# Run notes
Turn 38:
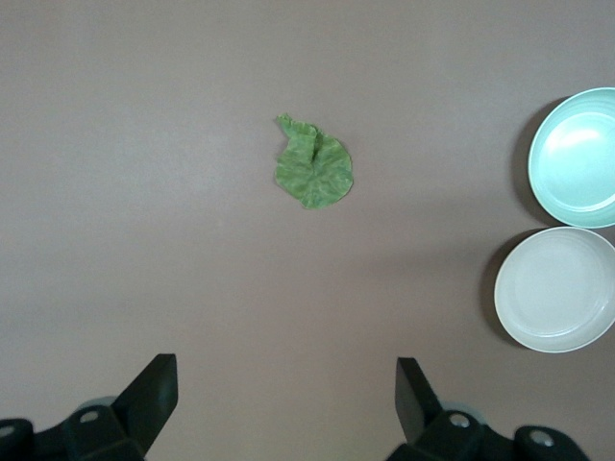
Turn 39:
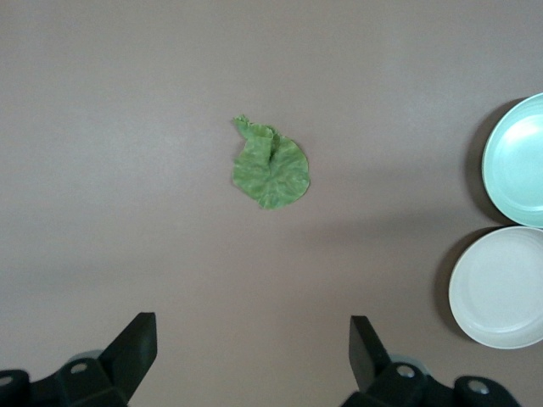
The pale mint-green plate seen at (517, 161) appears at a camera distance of 489 mm.
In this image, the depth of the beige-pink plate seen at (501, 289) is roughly 518 mm.
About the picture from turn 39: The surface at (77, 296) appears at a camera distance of 521 mm.
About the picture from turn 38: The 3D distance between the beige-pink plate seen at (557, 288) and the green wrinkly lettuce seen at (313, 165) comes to 422 mm.
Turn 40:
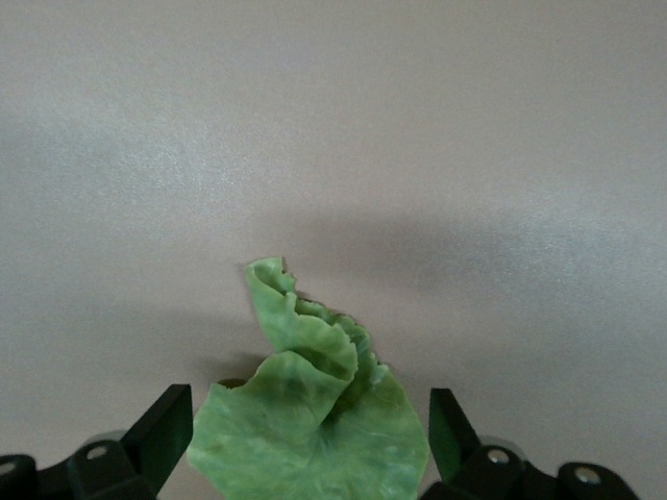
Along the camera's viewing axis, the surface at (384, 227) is 185 mm out.
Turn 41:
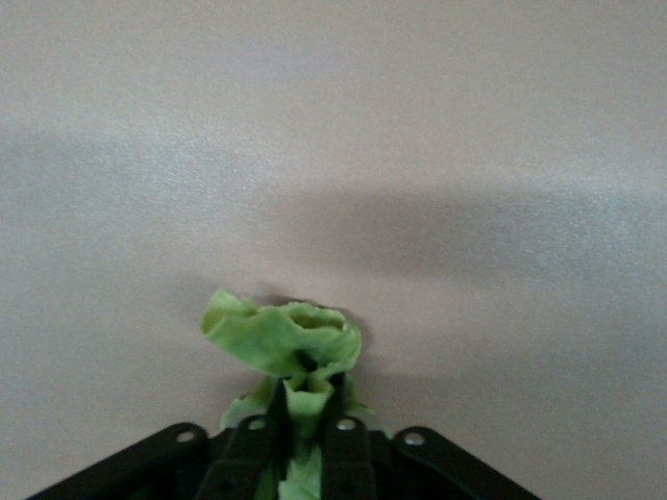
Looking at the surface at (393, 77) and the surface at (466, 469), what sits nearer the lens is the surface at (466, 469).
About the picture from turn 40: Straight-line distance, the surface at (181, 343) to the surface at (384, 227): 109 mm.
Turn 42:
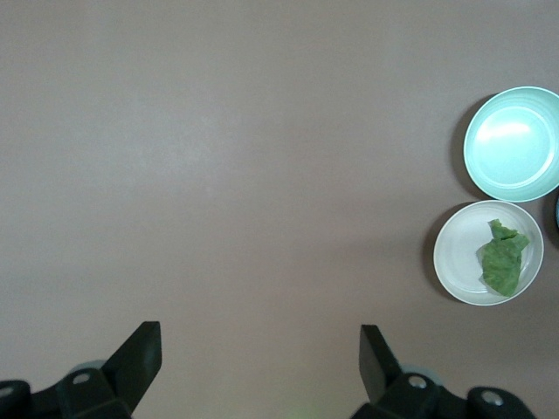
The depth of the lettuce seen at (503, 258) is 615 mm.
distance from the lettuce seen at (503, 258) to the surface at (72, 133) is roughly 824 mm
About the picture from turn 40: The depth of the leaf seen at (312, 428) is 179 mm.
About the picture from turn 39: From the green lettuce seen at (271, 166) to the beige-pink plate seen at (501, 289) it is 412 mm.
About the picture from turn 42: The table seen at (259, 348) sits 670 mm from the camera.
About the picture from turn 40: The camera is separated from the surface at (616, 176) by 186 mm.
